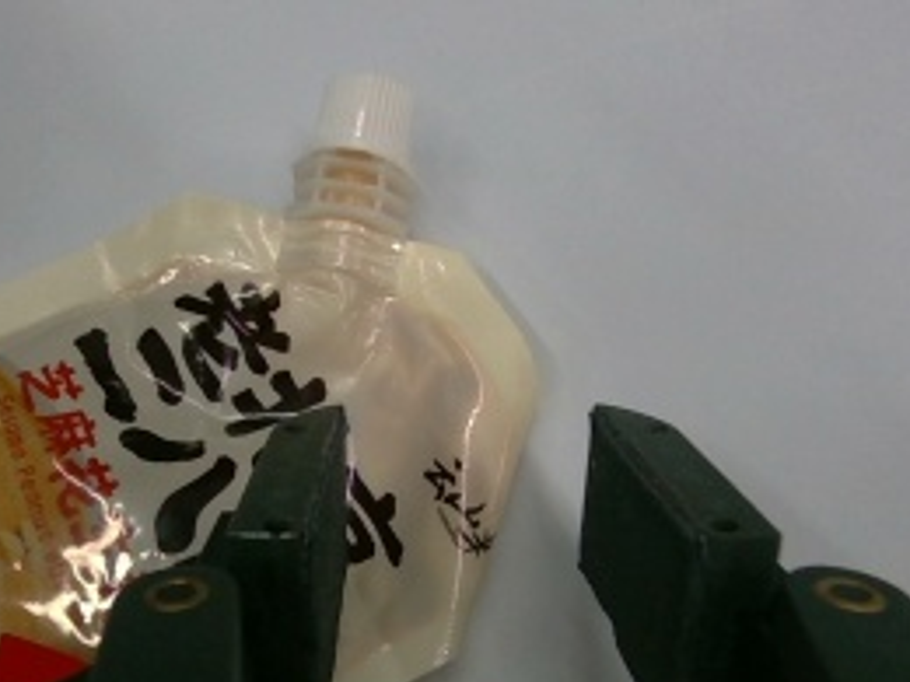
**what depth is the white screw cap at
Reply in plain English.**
Seen from the camera, the white screw cap lies at a depth of 130mm.

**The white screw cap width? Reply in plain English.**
The span of the white screw cap from edge to edge is 15mm.

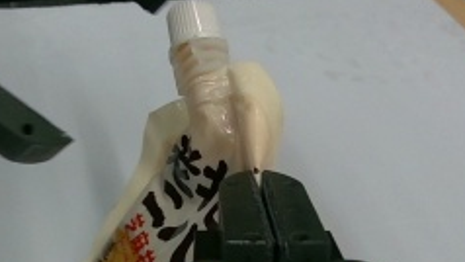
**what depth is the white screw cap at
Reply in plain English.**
Seen from the camera, the white screw cap lies at a depth of 118mm.

